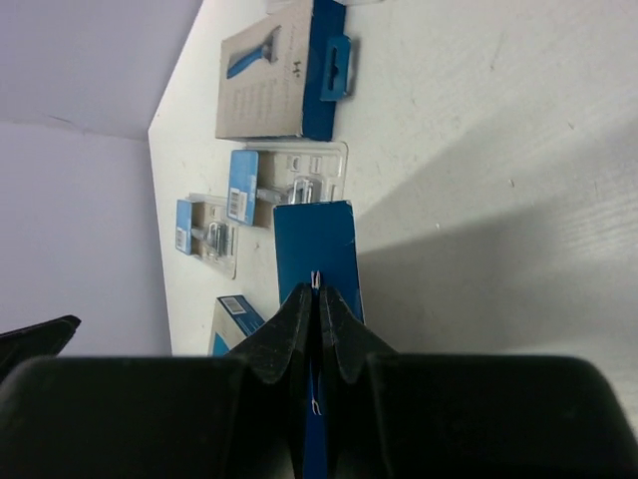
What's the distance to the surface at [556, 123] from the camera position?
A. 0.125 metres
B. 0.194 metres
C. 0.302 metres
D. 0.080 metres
B. 0.194 metres
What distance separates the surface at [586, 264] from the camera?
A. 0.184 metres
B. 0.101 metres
A. 0.184 metres
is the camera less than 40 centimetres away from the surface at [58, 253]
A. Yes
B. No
B. No
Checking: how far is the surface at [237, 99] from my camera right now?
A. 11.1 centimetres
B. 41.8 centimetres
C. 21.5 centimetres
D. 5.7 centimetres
B. 41.8 centimetres
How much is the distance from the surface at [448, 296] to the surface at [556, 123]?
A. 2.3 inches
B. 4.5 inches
B. 4.5 inches
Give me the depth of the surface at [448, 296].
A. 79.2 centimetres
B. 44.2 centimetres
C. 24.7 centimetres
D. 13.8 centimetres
C. 24.7 centimetres
